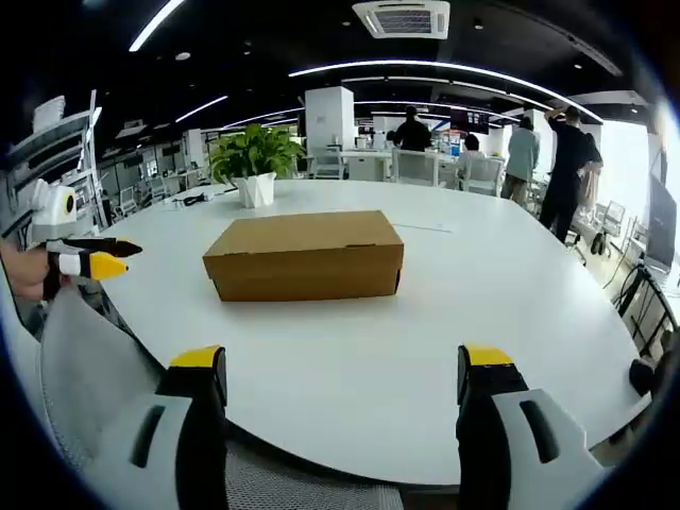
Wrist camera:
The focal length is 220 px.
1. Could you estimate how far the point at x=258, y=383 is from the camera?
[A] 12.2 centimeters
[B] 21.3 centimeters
B
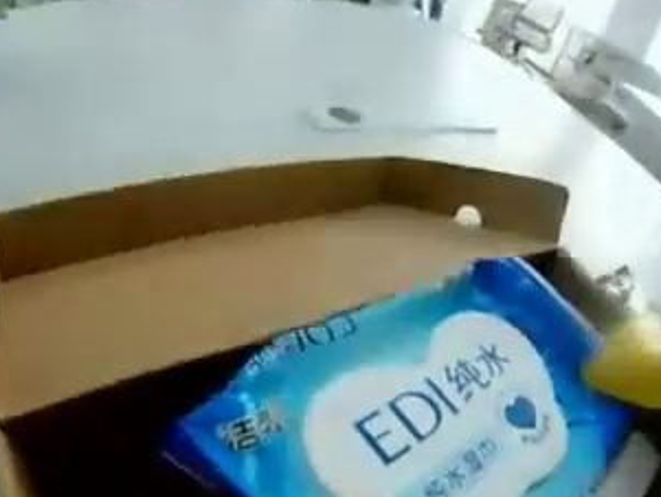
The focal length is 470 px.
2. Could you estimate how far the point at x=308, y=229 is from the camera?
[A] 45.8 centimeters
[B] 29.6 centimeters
B
